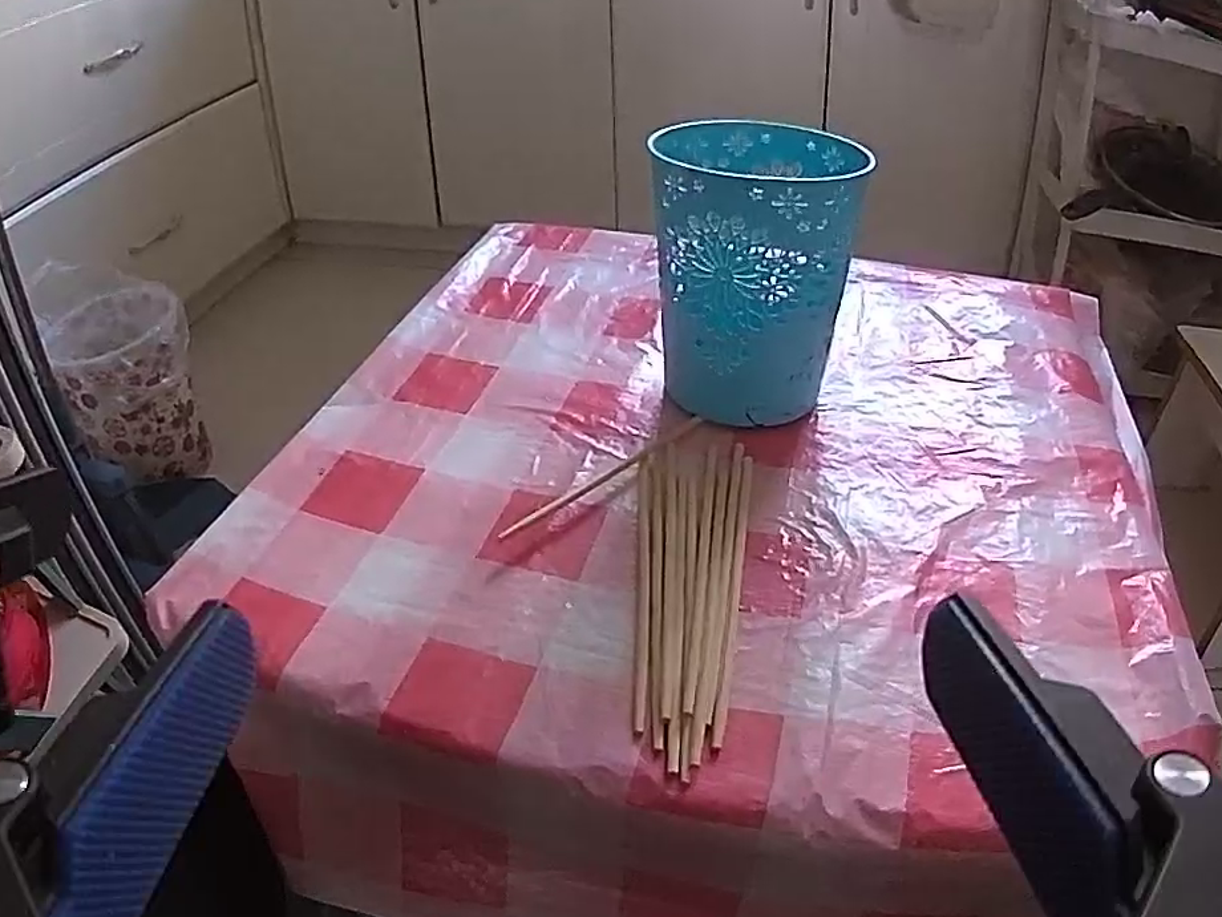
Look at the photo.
Could you tell me the width of the turquoise basket seen at [755, 206] (mm)? Answer: Approximately 103 millimetres
Give the 3D distance separating the pale wooden chopstick seen at [688, 428] and the turquoise basket seen at [755, 206]. (in mm) Answer: Approximately 150 millimetres
What's the distance to the turquoise basket seen at [755, 206] from the camera position (mm)? Answer: Approximately 403 millimetres
